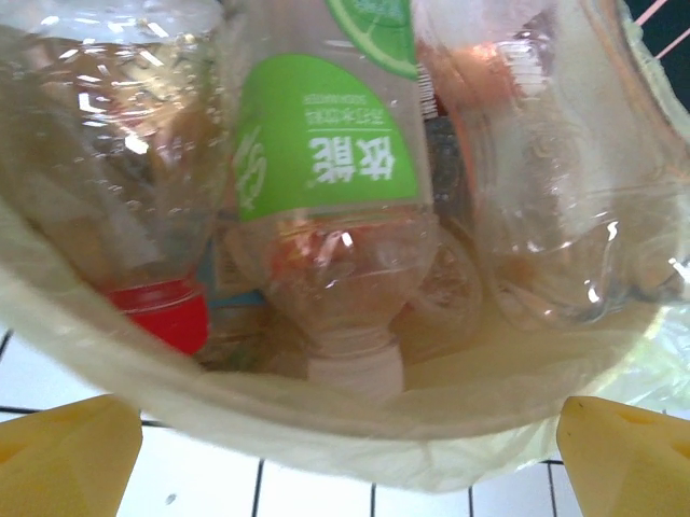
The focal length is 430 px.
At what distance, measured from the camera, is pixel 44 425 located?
75mm

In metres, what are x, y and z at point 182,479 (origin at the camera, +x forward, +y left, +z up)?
(0.314, 0.119, -0.163)

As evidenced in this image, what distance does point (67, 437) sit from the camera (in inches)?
2.83

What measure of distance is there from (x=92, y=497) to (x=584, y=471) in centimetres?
9.6

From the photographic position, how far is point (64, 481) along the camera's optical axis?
71mm

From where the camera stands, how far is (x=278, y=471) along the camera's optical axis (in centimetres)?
34.1

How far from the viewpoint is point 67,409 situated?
0.269 ft

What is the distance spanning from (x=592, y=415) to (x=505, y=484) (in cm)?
39.2

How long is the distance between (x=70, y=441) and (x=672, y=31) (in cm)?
60.6

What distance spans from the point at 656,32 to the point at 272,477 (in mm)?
576

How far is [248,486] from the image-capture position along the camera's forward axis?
0.33 meters

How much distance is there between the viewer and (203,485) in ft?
1.04

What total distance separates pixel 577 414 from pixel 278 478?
0.31m

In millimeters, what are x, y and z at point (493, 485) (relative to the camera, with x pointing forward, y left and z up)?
(405, -144, -215)

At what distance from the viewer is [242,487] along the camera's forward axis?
327 millimetres

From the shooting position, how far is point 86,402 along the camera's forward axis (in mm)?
85

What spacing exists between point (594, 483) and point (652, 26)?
53.4 centimetres

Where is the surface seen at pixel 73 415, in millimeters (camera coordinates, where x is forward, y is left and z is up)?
(79, 51, -29)
